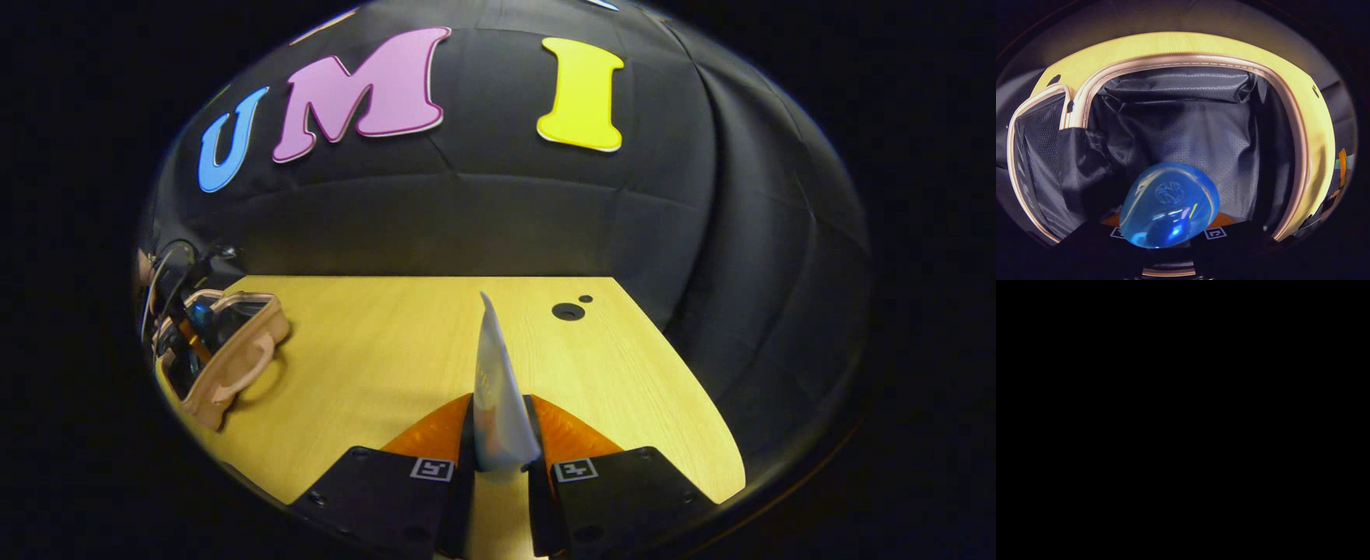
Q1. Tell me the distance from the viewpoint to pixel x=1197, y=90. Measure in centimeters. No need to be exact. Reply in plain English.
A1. The photo places pixel x=1197, y=90 at a depth of 13 centimeters.

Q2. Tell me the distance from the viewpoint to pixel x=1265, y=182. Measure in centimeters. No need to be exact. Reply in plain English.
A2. The photo places pixel x=1265, y=182 at a depth of 12 centimeters.

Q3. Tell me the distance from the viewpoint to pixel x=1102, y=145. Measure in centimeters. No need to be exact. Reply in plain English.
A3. The photo places pixel x=1102, y=145 at a depth of 10 centimeters.

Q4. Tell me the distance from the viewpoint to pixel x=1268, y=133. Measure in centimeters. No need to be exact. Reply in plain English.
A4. The photo places pixel x=1268, y=133 at a depth of 13 centimeters.

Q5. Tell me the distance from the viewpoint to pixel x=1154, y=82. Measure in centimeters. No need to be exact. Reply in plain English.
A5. The photo places pixel x=1154, y=82 at a depth of 11 centimeters.

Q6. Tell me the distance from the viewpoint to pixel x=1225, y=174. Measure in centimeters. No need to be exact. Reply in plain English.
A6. The photo places pixel x=1225, y=174 at a depth of 14 centimeters.

